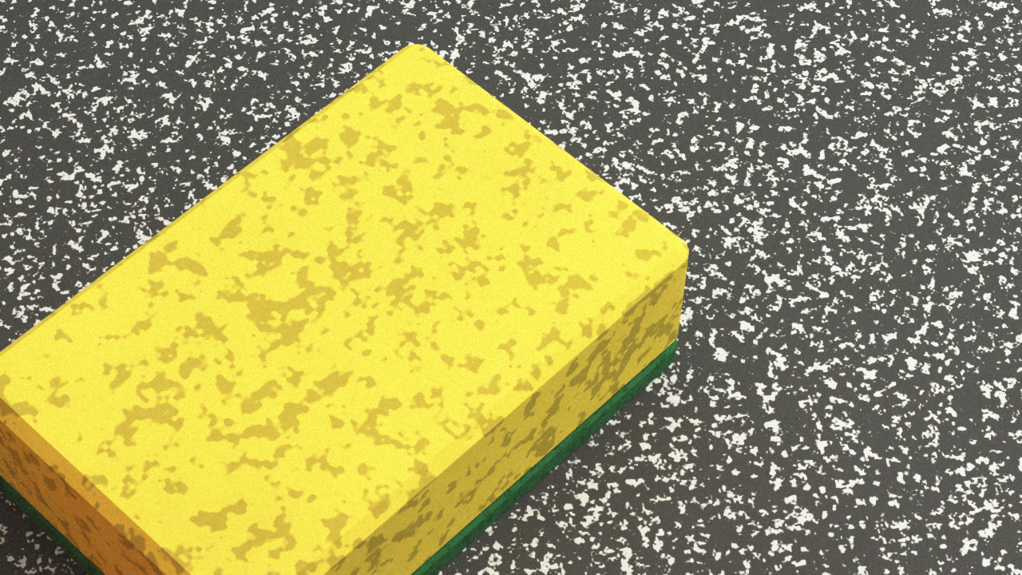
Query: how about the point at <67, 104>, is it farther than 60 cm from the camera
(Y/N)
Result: N
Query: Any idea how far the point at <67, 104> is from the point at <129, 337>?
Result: ~8.5 cm
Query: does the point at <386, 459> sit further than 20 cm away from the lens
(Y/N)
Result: Y
